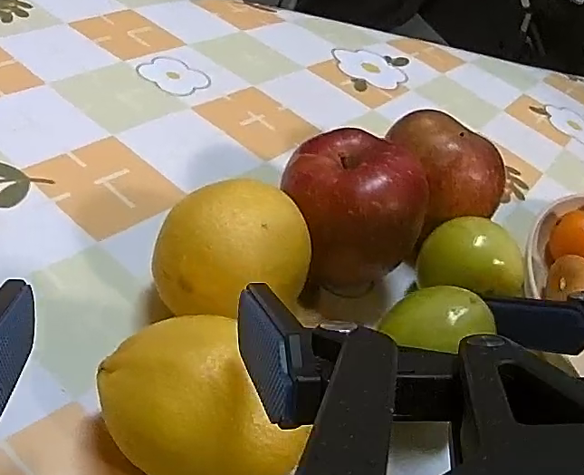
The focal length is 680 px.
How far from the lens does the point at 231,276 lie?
0.729 ft

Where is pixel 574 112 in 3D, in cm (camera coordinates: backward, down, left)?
(-53.1, -9.4, -24.2)

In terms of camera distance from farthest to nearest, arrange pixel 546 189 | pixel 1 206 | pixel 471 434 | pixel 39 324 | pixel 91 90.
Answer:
1. pixel 546 189
2. pixel 91 90
3. pixel 1 206
4. pixel 39 324
5. pixel 471 434

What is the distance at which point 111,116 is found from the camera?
0.335 meters

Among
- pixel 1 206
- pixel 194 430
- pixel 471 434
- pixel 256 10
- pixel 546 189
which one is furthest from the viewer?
pixel 256 10

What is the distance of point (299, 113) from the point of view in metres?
0.393

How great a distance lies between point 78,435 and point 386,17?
1367 mm

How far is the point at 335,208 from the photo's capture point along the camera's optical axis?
25.9 centimetres

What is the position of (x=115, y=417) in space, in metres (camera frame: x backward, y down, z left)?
(-0.181, 0.051, 0.047)

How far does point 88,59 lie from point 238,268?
0.685 feet

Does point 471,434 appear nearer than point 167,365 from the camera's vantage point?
Yes

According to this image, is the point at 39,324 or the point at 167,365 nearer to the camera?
the point at 167,365

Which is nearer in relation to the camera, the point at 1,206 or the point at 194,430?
the point at 194,430

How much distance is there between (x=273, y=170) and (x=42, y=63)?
144 mm

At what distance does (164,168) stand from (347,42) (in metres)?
0.233

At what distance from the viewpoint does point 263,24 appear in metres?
0.477

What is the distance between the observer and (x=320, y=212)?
0.261 metres

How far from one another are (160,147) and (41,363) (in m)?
0.144

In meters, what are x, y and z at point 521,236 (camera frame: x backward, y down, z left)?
(-0.370, 0.003, -0.131)

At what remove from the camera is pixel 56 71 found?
350 mm

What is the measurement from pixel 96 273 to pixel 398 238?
4.70 inches

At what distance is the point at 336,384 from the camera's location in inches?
3.67

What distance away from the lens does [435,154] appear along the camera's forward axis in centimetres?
30.2
